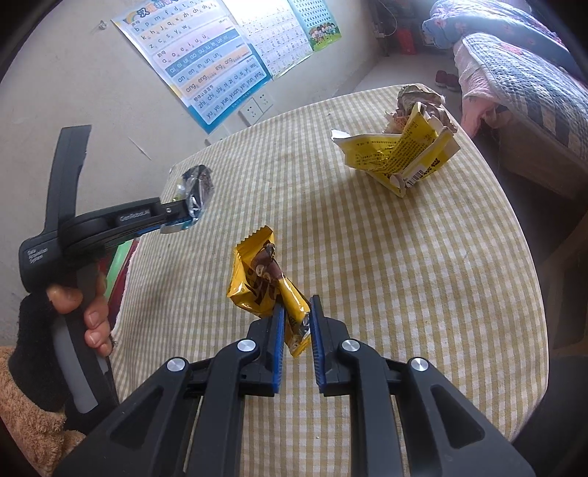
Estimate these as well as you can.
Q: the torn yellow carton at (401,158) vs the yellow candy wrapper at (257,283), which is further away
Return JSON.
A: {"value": "torn yellow carton"}
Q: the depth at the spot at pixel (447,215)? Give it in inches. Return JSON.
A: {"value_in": 6.2}
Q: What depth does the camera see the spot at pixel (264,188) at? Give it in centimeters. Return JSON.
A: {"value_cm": 26.8}
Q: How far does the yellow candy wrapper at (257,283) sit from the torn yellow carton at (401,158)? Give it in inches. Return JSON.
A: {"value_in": 5.6}
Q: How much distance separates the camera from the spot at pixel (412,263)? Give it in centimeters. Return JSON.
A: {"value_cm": 15.2}
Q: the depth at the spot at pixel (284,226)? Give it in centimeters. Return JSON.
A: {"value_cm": 22.3}
